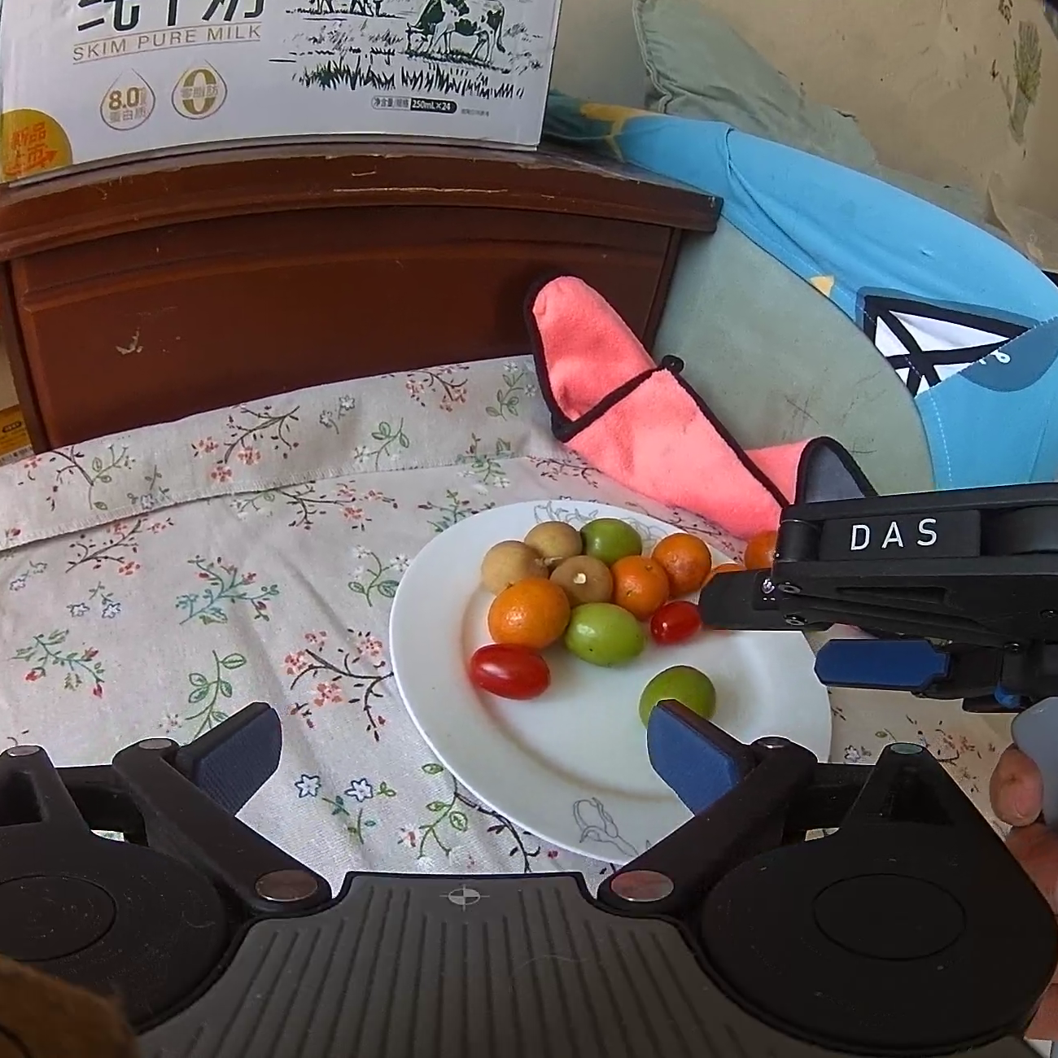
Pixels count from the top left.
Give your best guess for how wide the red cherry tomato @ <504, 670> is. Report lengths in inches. 0.8 inches
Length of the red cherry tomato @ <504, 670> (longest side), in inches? 1.2 inches
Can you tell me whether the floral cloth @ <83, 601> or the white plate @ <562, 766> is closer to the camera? the white plate
